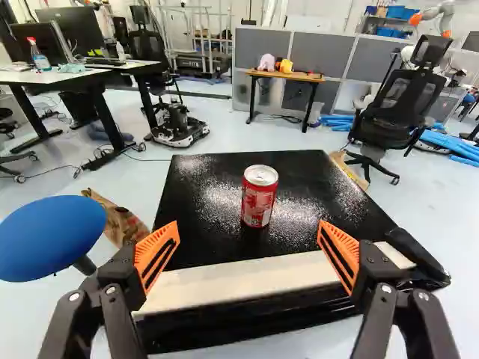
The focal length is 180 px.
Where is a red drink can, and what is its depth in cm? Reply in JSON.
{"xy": [260, 200], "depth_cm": 29.0}
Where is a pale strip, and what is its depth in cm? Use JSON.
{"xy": [239, 281], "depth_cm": 25.6}
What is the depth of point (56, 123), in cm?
254.1
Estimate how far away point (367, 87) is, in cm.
265.1
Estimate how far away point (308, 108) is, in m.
2.594
